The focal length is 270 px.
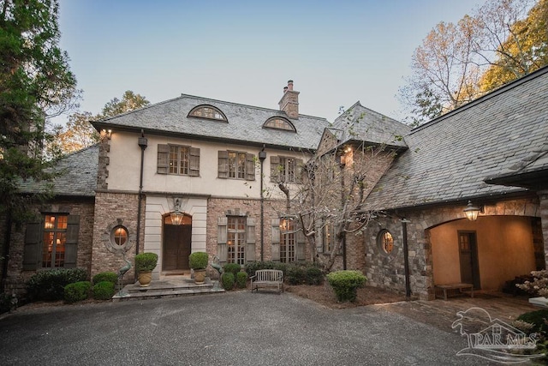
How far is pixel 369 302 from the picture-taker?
27.3 ft

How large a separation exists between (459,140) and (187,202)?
36.0 ft

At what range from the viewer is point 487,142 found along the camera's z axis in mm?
8258

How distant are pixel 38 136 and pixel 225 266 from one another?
7.82 meters

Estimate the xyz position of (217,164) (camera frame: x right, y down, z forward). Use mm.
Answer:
(-2713, -897, 12742)

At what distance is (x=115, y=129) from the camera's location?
1127cm

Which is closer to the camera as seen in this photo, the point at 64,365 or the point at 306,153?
the point at 64,365

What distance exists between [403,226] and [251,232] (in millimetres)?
6721

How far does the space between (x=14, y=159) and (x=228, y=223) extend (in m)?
7.79

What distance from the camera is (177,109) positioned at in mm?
13688

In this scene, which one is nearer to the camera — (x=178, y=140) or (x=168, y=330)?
(x=168, y=330)

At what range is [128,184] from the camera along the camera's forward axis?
11.2 meters

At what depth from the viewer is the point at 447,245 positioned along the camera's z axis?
9.89 metres

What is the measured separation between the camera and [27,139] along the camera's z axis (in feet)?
25.3

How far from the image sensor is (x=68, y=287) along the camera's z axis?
28.9 ft

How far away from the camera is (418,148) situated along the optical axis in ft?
35.6

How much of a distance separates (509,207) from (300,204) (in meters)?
5.96

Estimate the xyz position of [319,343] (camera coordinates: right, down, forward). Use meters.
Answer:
(0.91, 3.17, 5.29)

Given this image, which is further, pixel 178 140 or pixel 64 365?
pixel 178 140

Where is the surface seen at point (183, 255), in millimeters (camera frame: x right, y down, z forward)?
(-4997, 3979, 14797)

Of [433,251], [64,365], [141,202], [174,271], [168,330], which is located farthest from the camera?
[174,271]

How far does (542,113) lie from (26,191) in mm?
17354

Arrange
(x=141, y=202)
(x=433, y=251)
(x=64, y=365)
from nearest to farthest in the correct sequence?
(x=64, y=365)
(x=433, y=251)
(x=141, y=202)
